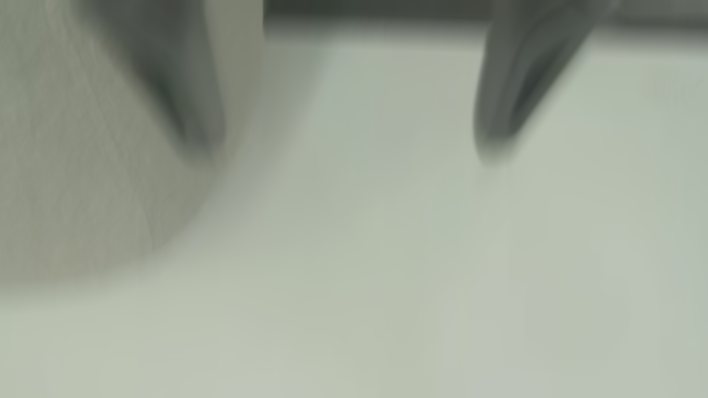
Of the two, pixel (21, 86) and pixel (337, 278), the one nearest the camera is pixel (21, 86).
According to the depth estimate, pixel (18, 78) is 7.2 inches from the camera.
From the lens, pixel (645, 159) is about 18.3 inches away.
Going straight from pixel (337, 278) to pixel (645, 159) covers 9.9 inches.
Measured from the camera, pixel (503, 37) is 3.4 inches away.
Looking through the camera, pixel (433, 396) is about 14.2 inches away.
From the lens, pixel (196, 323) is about 14.7 inches away.
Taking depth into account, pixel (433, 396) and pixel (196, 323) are 5.5 inches apart.
